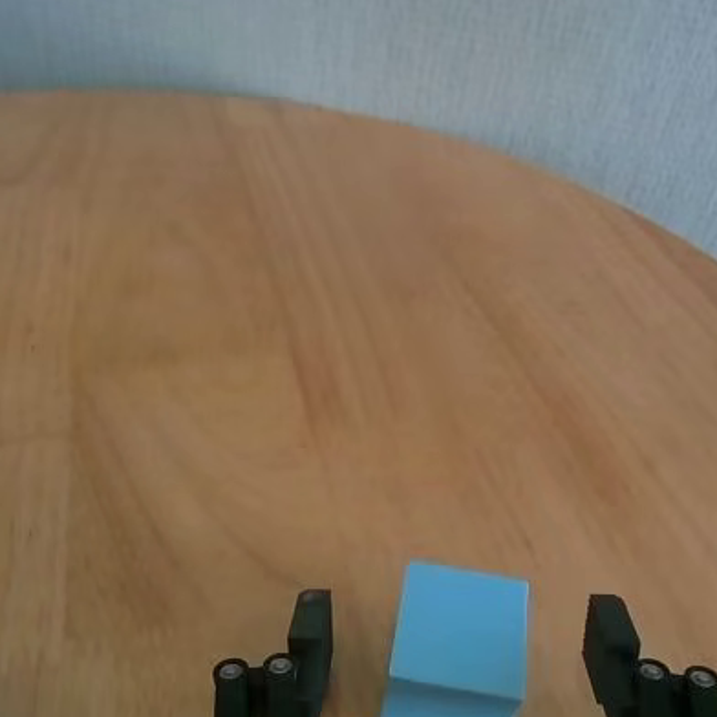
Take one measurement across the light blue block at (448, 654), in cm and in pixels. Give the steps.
Physical span ≈ 2.9 cm
Edge pixels: (393, 645), (525, 667)
Apparent span = √((525 − 393)² + (667 − 645)²) = 134 px
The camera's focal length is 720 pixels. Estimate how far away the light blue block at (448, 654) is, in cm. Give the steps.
Depth = focal length × physical span ÷ apparent span = 720 × 2.9 ÷ 134 = 15.6 cm
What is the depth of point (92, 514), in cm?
20.9
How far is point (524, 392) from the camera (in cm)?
27.0
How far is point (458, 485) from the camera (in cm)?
23.4
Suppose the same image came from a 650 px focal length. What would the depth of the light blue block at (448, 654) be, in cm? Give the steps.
Depth = focal length × physical span ÷ apparent span = 650 × 2.9 ÷ 134 = 14.1 cm
